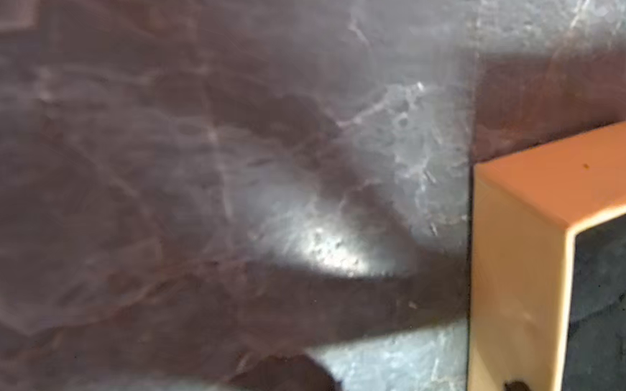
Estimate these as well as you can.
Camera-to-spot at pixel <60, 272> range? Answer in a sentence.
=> I'd estimate 0.073 m.
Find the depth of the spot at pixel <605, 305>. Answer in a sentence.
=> The camera is 0.101 m from the spot at pixel <605, 305>.
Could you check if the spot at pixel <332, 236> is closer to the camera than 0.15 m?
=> yes
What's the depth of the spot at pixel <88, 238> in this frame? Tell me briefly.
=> 0.072 m.
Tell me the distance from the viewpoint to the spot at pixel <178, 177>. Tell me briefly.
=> Depth: 0.072 m.
